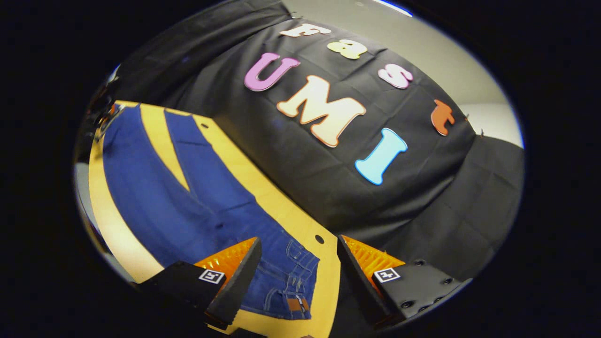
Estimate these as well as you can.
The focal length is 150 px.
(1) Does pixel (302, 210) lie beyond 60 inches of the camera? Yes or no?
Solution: No.
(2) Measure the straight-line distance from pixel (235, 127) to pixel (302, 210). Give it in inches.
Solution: 23.8
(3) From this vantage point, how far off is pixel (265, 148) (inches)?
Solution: 27.2
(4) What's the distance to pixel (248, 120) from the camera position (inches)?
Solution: 26.9
